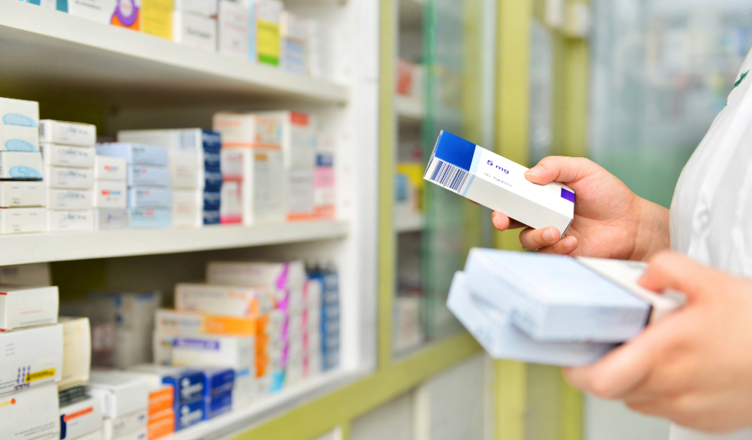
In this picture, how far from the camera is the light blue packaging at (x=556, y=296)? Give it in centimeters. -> ~41.0 cm.
